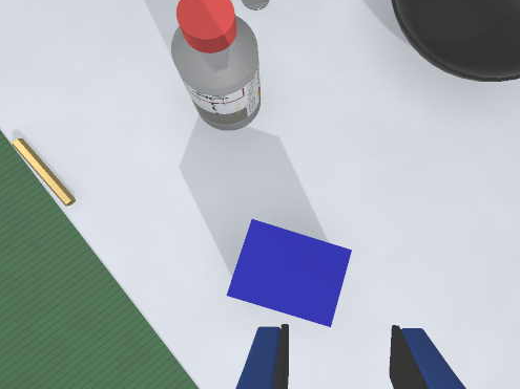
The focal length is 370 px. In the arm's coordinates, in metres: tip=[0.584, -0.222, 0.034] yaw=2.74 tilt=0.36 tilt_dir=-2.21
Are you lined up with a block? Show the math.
Block: at (290, 273)
Where the gripper would land: (303, 302)
Error right in the picture ≈ -0.008 m
Error up in the picture ≈ 0.016 m
Picture right, in the arm's axes = (cos(yaw), sin(yaw)) = (cos(2.74), sin(2.74)) = (-0.920, 0.391)
Picture up, in the arm's axes = (-sin(yaw), cos(yaw)) = (-0.391, -0.920)
Move = error right · picture right + error up · picture up = -0.008 · (-0.920, 0.391) + 0.016 · (-0.391, -0.920) = (0.001, -0.018) m
New position = tip + move = (0.584, -0.222) + (0.001, -0.018) = (0.585, -0.240) m
Distance to move = √(0.001² + (-0.018)²) = 0.018 m
Lined up (within 0.02 m)? 0.018 < 0.02, so yes
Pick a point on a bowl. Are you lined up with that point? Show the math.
Bowl: at (482, 7)
Where the gripper would land: (303, 302)
Error right in the picture ≈ 0.164 m
Error up in the picture ≈ 0.247 m
Picture right, in the arm's axes = (cos(yaw), sin(yaw)) = (cos(2.74), sin(2.74)) = (-0.920, 0.391)
Picture up, in the arm's axes = (-sin(yaw), cos(yaw)) = (-0.391, -0.920)
Move = error right · picture right + error up · picture up = 0.164 · (-0.920, 0.391) + 0.247 · (-0.391, -0.920) = (-0.247, -0.163) m
New position = tip + move = (0.584, -0.222) + (-0.247, -0.163) = (0.337, -0.385) m
Distance to move = √((-0.247)² + (-0.163)²) = 0.296 m
Lined up (within 0.02 m)? 0.296 ≥ 0.02, so no
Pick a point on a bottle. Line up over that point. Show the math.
Bottle: at (216, 59)
Where the gripper would land: (303, 302)
Error right in the picture ≈ -0.052 m
Error up in the picture ≈ 0.134 m
Picture right, in the arm's axes = (cos(yaw), sin(yaw)) = (cos(2.74), sin(2.74)) = (-0.920, 0.391)
Picture up, in the arm's axes = (-sin(yaw), cos(yaw)) = (-0.391, -0.920)
Move = error right · picture right + error up · picture up = -0.052 · (-0.920, 0.391) + 0.134 · (-0.391, -0.920) = (-0.005, -0.144) m
New position = tip + move = (0.584, -0.222) + (-0.005, -0.144) = (0.579, -0.366) m
Distance to move = √((-0.005)² + (-0.144)²) = 0.144 m
Lined up before moving (within 0.02 m)? 0.144 ≥ 0.02, so no
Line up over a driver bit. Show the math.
Driver bit: at (43, 172)
Where the gripper would land: (303, 302)
Error right in the picture ≈ -0.185 m
Error up in the picture ≈ 0.085 m
Picture right, in the arm's axes = (cos(yaw), sin(yaw)) = (cos(2.74), sin(2.74)) = (-0.920, 0.391)
Picture up, in the arm's axes = (-sin(yaw), cos(yaw)) = (-0.391, -0.920)
Move = error right · picture right + error up · picture up = -0.185 · (-0.920, 0.391) + 0.085 · (-0.391, -0.920) = (0.137, -0.151) m
New position = tip + move = (0.584, -0.222) + (0.137, -0.151) = (0.721, -0.373) m
Distance to move = √(0.137² + (-0.151)²) = 0.204 m
Lined up before moving (within 0.02 m)? 0.204 ≥ 0.02, so no
